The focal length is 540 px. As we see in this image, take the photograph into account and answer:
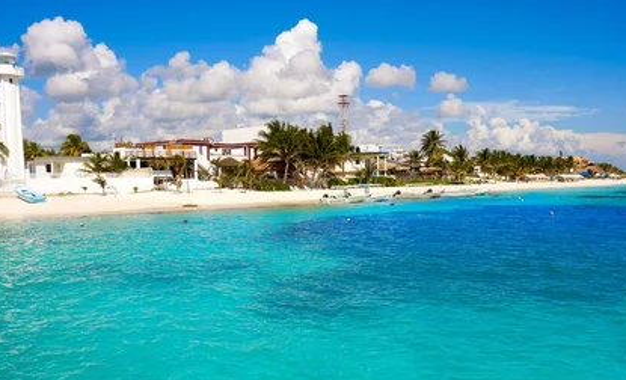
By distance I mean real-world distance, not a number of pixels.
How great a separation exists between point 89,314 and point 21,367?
361cm

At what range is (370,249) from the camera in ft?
82.6

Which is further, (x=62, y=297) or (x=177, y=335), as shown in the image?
(x=62, y=297)

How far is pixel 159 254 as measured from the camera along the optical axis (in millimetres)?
23400

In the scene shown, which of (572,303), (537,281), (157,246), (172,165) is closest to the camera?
(572,303)

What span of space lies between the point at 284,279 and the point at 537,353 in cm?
942

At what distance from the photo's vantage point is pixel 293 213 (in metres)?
45.0

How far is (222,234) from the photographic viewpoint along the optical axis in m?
30.5

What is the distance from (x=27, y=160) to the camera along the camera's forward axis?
5876 centimetres

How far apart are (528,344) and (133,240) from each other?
70.9 feet

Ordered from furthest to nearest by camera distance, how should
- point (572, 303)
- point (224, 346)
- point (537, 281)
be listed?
point (537, 281) → point (572, 303) → point (224, 346)

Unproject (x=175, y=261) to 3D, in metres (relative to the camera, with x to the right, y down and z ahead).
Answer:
(-5.48, 2.87, 21.53)

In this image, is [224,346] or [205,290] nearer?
[224,346]

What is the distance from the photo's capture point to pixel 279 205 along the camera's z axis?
170 feet

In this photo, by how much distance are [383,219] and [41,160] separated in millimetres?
36625

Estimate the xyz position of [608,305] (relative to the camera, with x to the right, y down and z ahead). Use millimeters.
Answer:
(7882, 3080, 14072)

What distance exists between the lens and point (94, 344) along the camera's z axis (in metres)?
11.2

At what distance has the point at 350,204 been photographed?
2167 inches

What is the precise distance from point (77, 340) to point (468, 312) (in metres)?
9.18

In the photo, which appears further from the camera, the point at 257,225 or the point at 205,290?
the point at 257,225

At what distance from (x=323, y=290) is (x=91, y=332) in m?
6.88

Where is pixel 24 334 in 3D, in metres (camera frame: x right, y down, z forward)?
(-6.38, 3.20, 12.00)

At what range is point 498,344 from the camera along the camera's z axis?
432 inches
